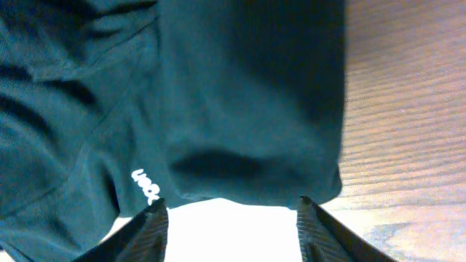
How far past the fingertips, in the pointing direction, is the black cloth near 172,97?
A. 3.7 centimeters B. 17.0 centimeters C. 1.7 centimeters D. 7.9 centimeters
D
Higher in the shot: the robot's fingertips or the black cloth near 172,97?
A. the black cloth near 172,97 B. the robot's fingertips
A
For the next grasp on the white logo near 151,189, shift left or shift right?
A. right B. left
B
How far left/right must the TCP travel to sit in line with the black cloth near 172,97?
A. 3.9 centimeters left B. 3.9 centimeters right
A
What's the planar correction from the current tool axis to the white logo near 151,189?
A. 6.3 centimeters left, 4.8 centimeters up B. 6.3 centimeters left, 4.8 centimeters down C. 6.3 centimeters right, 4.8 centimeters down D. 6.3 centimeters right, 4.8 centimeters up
B
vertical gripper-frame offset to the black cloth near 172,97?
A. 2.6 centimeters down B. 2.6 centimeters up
B
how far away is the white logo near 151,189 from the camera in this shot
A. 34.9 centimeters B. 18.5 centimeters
B
